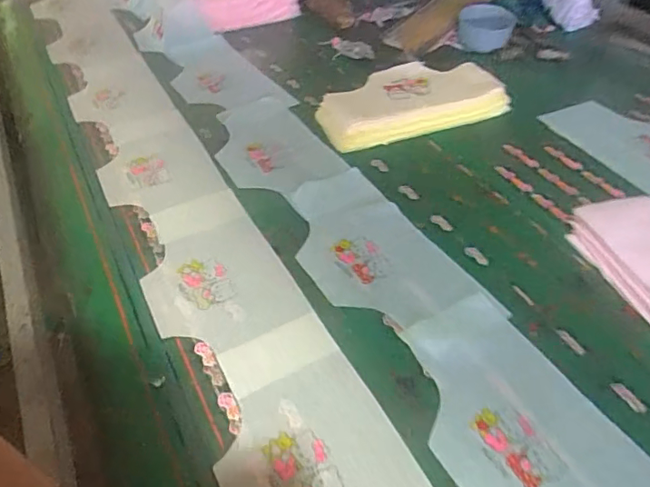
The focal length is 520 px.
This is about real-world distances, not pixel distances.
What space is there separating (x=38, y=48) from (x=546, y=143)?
124.1 centimetres

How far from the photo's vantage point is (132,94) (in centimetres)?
102.2

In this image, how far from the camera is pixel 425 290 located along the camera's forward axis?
0.634 m

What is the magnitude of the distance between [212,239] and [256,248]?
0.063m

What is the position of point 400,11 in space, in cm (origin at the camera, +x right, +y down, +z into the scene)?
(18.2, -55.8, 125.8)

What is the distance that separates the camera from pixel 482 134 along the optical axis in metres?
0.920

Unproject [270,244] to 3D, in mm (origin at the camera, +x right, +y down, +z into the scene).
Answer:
(-72, 2, 697)

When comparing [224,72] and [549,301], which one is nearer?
[549,301]

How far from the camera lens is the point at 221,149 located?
87.5cm

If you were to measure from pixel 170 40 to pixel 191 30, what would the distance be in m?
0.081

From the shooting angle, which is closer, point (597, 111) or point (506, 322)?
point (506, 322)

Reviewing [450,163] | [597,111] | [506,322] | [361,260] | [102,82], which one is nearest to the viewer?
[506,322]

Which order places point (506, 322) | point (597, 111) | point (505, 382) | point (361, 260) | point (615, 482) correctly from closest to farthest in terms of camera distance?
point (615, 482), point (505, 382), point (506, 322), point (361, 260), point (597, 111)

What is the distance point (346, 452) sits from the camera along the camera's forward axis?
49.5cm

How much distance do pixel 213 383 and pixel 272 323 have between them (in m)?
0.096

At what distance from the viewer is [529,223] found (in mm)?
733

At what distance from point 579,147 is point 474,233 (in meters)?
0.306

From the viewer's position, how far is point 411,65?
3.265 feet

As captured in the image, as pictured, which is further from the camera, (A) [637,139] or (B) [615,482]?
(A) [637,139]

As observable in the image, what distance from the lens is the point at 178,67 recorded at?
1.159 m

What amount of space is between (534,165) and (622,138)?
198 mm

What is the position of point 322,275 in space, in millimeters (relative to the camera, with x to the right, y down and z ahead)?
(-3, 41, 662)

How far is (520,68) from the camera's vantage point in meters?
1.125
